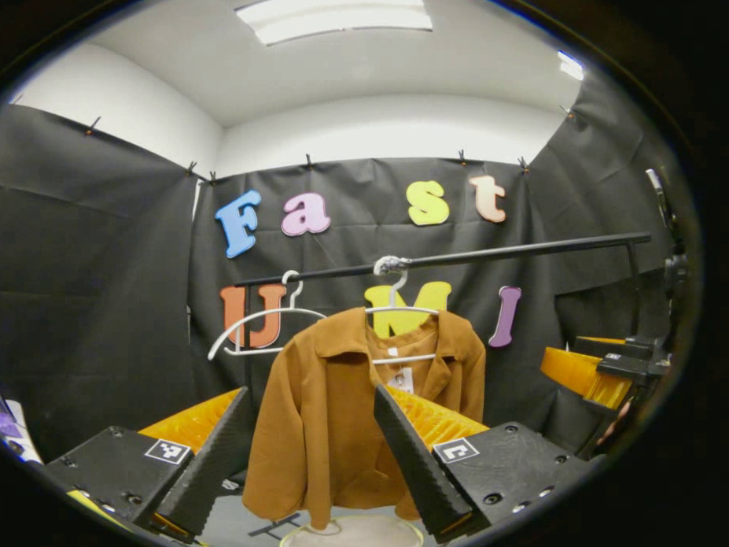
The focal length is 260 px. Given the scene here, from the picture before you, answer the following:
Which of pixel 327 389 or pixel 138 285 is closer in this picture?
pixel 327 389

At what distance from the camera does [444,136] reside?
5.111 feet

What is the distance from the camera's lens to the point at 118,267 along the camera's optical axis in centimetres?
61.1

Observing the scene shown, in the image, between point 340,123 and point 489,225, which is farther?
point 340,123

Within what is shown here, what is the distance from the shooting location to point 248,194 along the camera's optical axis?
3.543 feet

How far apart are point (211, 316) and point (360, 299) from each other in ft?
2.16

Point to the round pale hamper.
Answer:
[356, 537]

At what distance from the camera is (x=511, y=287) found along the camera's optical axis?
2.846 feet

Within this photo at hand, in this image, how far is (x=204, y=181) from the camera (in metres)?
1.11

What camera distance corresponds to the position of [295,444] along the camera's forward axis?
28.6 cm

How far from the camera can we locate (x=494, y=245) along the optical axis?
2.997ft

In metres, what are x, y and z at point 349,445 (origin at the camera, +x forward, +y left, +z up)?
(0.313, 0.007, -0.309)

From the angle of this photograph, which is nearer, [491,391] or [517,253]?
[517,253]

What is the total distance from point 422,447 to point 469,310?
879mm

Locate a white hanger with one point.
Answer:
(394, 307)

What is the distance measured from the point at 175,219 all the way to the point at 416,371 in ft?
3.96

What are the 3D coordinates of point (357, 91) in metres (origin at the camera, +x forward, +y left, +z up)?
(1.739, -0.053, 1.883)

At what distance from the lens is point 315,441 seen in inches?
11.44

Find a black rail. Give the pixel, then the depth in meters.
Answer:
[482,256], 0.335 meters

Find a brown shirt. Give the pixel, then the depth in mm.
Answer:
[325,409], 318 mm

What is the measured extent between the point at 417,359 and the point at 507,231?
2.712ft
